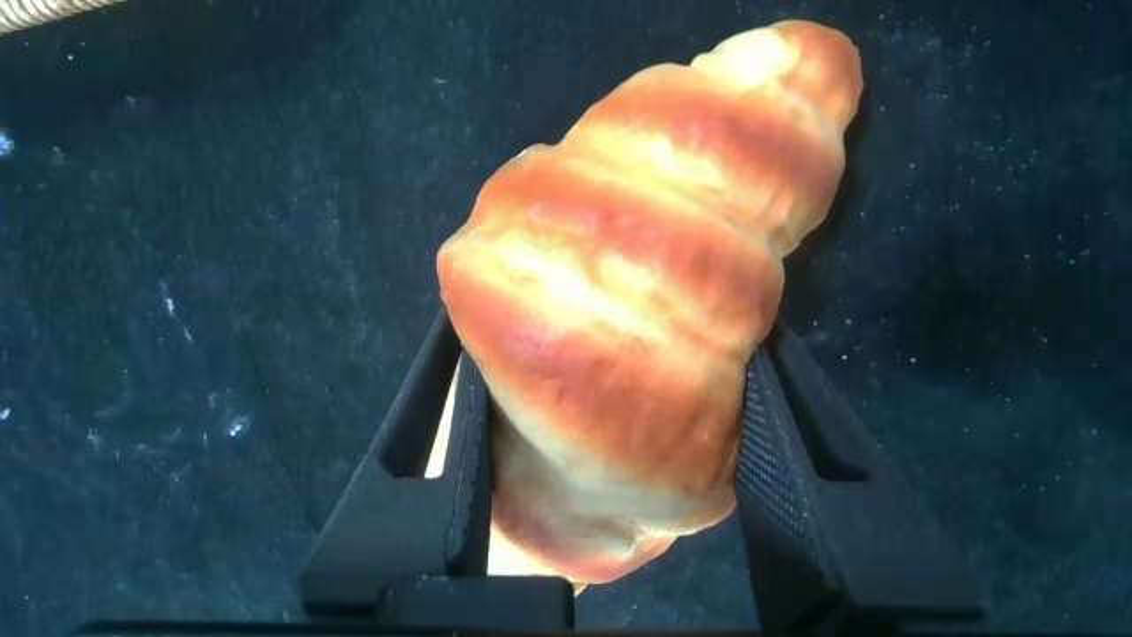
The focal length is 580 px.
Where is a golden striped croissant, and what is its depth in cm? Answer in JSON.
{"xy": [611, 259], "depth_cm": 9.0}
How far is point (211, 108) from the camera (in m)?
0.130
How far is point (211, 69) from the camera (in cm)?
12.7
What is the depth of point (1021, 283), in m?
0.117
